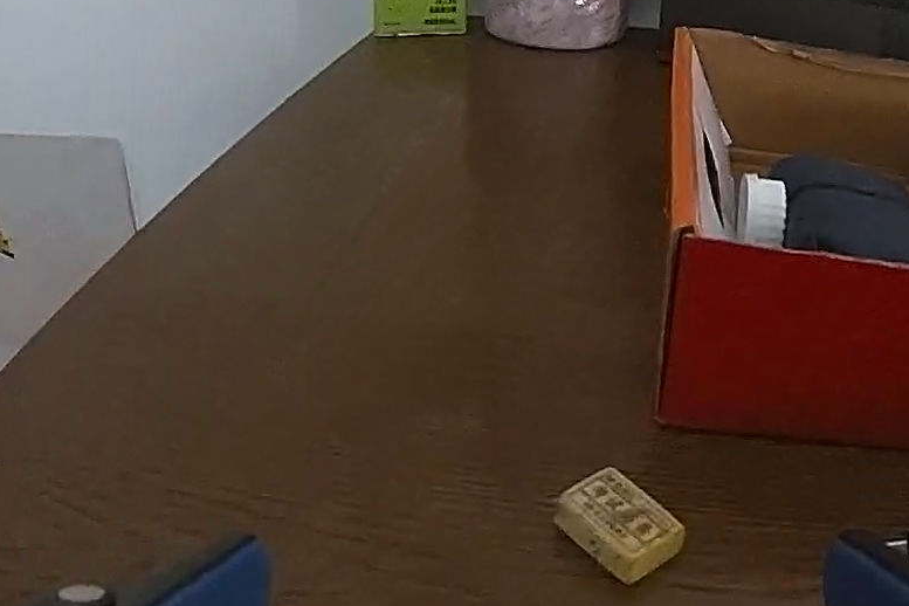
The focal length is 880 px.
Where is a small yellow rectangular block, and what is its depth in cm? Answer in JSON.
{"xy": [619, 523], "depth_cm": 23.4}
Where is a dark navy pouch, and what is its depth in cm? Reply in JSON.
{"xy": [862, 221], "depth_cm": 32.0}
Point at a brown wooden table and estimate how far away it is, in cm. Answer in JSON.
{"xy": [348, 291], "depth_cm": 34.9}
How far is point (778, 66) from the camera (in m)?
0.428
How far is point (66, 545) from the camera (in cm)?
23.1
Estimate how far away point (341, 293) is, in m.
0.349
